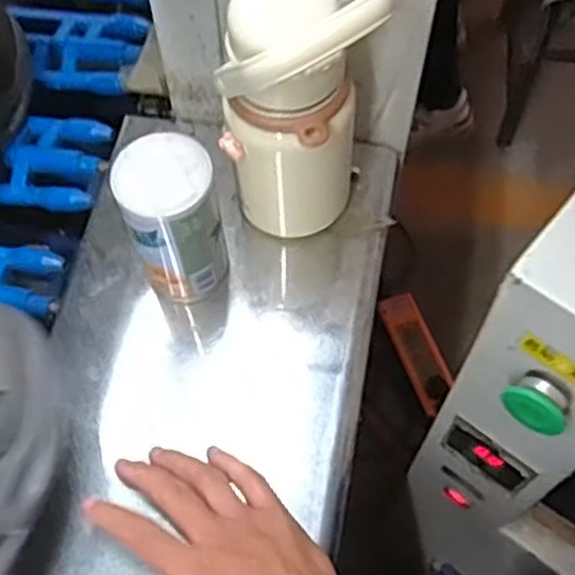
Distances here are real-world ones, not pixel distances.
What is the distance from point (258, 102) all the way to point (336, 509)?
0.906ft

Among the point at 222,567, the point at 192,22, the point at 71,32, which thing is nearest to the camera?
the point at 222,567

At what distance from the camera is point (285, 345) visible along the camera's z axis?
1035 millimetres

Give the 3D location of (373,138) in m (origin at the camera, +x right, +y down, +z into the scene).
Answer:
(0.070, -0.122, 0.652)

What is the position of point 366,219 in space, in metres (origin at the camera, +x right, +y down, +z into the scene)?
(0.061, -0.053, 0.621)

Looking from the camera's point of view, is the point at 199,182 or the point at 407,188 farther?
the point at 407,188

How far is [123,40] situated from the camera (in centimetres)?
76.1

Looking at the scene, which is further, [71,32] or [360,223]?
[71,32]

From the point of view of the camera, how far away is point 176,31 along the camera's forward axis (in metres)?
0.58

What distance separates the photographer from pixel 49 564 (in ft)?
1.70

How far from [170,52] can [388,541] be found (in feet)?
2.92

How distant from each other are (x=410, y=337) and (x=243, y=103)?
0.88 metres

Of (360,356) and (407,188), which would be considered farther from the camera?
(407,188)

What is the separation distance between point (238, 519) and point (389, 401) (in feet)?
2.71

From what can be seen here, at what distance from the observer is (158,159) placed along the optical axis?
19.91 inches

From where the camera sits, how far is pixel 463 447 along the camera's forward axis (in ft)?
2.12

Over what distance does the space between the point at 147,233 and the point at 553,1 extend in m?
0.90

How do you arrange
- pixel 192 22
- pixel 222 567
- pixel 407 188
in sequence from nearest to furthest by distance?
pixel 222 567 → pixel 192 22 → pixel 407 188

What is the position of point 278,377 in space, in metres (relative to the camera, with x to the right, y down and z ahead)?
(-0.012, 0.120, 1.051)

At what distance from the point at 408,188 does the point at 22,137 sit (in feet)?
2.91

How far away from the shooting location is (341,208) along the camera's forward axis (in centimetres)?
61.8

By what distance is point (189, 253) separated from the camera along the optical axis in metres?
0.53

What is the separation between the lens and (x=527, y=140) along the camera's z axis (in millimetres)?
1550
